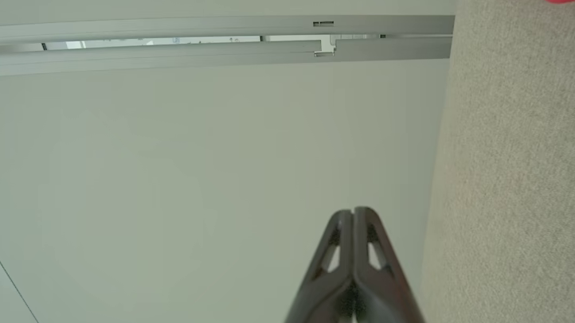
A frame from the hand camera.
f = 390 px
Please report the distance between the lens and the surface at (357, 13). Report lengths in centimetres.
66.5 cm.

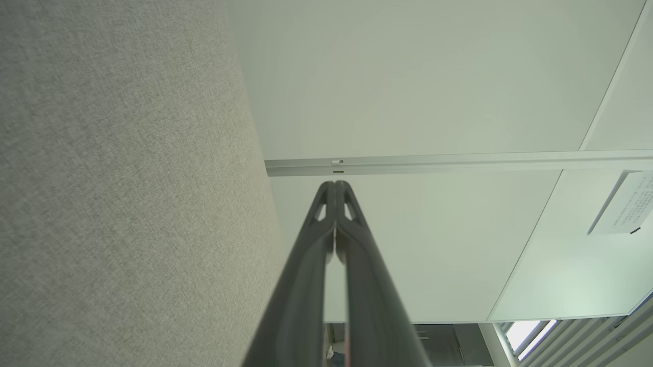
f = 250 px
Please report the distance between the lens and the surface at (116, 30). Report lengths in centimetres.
15.2 cm.

